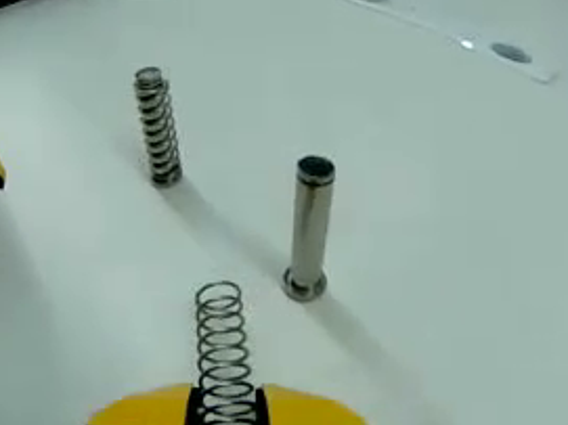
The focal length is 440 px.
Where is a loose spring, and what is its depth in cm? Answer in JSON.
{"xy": [223, 356], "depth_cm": 14.2}
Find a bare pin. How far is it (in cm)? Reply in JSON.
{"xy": [307, 225], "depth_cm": 13.6}
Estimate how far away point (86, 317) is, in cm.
15.6
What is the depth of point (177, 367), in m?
0.140
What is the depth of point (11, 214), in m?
0.202
